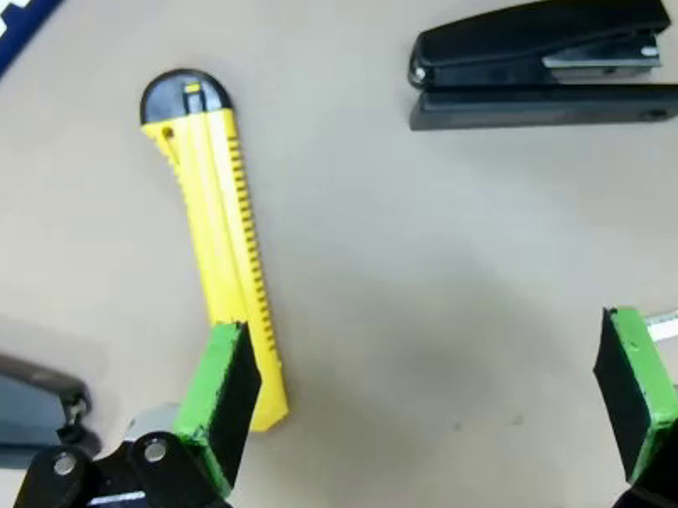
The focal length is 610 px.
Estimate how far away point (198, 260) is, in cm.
23.7
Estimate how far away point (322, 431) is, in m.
0.236
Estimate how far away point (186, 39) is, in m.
0.247
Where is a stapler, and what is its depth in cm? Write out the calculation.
Pixel: (527, 64)
Endpoints: (550, 1), (554, 124)
Apparent size = sqrt((554 - 550)^2 + (124 - 1)^2) = 123 px
Physical size: about 5.1 cm
Depth = focal length * physical size / apparent size = 610 * 5.1 / 123 = 25.3 cm
